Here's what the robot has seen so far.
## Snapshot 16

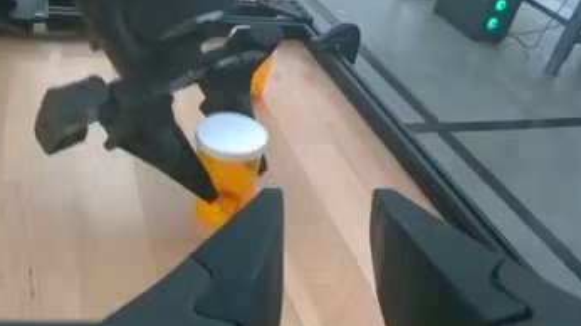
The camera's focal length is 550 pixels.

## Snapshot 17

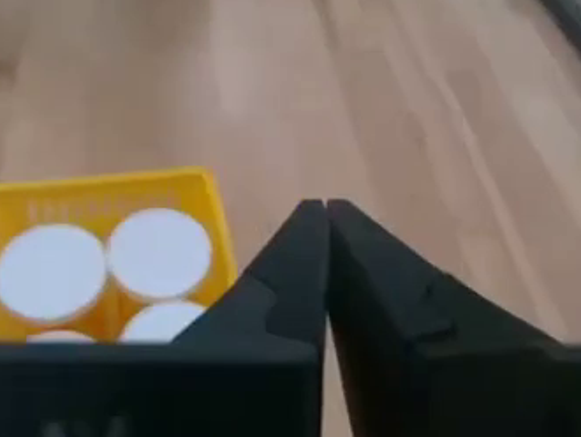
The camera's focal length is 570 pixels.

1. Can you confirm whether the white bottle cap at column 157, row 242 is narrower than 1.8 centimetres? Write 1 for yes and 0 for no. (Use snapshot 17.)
0
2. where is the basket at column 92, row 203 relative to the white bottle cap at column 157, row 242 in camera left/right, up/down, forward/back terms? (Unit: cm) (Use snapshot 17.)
4.0 centimetres left; 1.3 centimetres up; 3.7 centimetres forward
